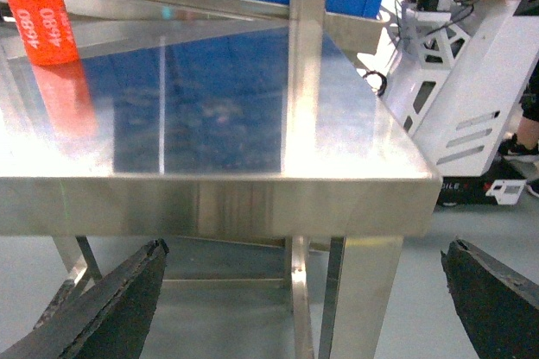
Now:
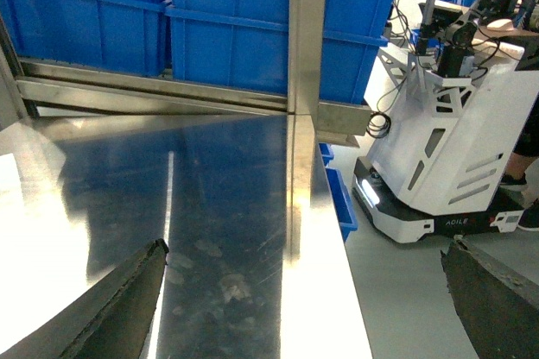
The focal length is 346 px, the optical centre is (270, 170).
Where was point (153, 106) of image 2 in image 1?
[136, 12]
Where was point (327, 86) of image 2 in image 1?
out of view
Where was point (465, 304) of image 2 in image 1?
on the gripper
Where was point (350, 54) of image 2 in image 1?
out of view
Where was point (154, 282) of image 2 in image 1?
on the gripper
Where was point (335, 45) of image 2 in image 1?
out of view
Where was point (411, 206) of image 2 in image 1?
hidden
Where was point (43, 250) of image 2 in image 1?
out of view
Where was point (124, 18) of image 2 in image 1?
out of view
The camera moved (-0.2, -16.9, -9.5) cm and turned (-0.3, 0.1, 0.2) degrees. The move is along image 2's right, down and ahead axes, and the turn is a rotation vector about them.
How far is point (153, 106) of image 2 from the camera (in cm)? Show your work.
Same point in image 1: (136, 12)
Lens distortion: small
Without the rotation = (136, 12) rotated by (0.3, -0.1, -0.2) degrees = (134, 10)
Shift in y = 10 - 106 = -96 px
Pixels from centre = 10 - 170 = -160 px
Depth = (focal length * move down - pixels from centre * move ahead) / shift = (346 * (-16.9) - (-160) * (-9.5)) / (-96) = (-5847.4 - 1520) / (-96) = -7367.4 / (-96) = 76.7 cm
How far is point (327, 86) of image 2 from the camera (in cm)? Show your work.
Same point in image 1: out of view, so can't triangulate
Estimated depth ≈ 80.2 cm
